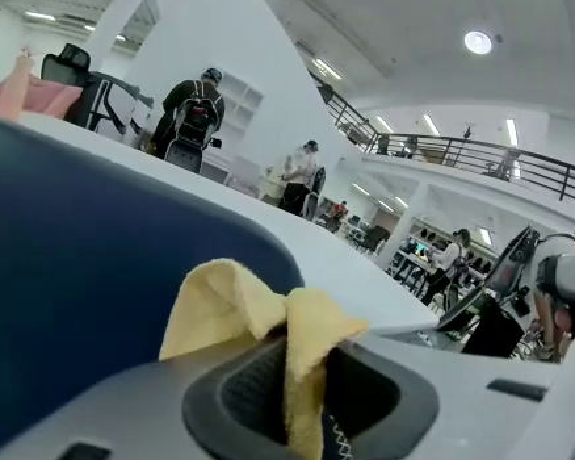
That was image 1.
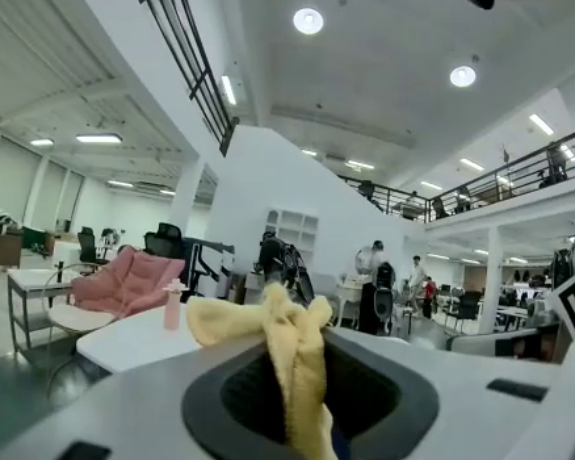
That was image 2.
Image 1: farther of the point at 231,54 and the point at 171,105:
point at 231,54
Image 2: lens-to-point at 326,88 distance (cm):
556
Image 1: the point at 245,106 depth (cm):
279
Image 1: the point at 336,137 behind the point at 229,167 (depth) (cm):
111
